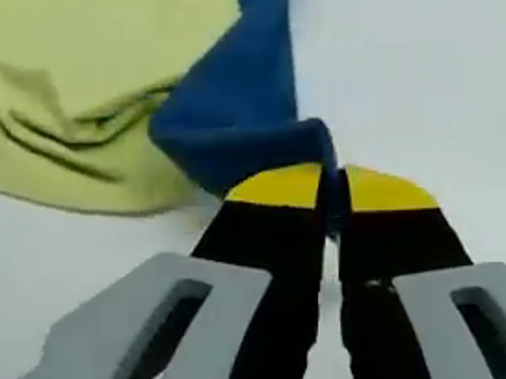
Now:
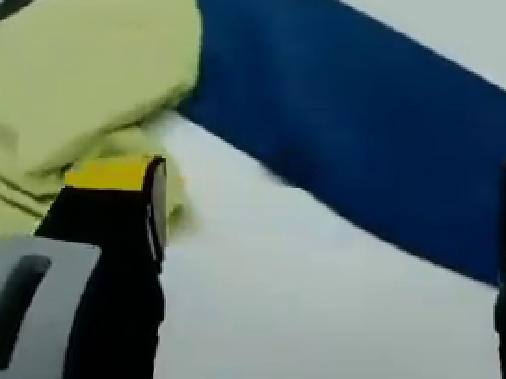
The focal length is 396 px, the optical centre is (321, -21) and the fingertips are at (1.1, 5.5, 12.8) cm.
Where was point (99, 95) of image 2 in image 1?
[137, 60]
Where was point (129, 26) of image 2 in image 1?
[165, 2]
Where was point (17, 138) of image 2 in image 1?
[52, 86]
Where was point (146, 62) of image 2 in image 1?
[181, 40]
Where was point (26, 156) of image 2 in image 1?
[64, 105]
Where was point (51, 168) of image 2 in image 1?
[87, 118]
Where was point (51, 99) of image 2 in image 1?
[85, 54]
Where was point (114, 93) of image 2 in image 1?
[151, 62]
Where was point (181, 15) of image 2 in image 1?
[217, 3]
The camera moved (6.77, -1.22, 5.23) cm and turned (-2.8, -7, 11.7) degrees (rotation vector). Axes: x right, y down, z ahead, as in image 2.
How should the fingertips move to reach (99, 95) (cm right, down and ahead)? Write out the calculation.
In image 1: (137, 60)
Lens distortion: too large to triangulate
Estimated depth ≈ 23.6 cm
Right of the camera ≈ -15.5 cm
Down from the camera ≈ 8.1 cm
From the fingertips = (right, down, depth) - fingertips = (-15.5, 8.1, 23.6) - (1.1, 5.5, 12.8) = (-16.6, 2.6, 10.8) cm
Between the fingers? no
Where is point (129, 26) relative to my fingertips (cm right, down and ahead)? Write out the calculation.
In image 1: (165, 2)
Lens distortion: too large to triangulate
Estimated depth ≈ 30.2 cm
Right of the camera ≈ -16.1 cm
Down from the camera ≈ 4.0 cm
From the fingertips = (right, down, depth) - fingertips = (-16.1, 4.0, 30.2) - (1.1, 5.5, 12.8) = (-17.2, -1.5, 17.4) cm
Between the fingers? no
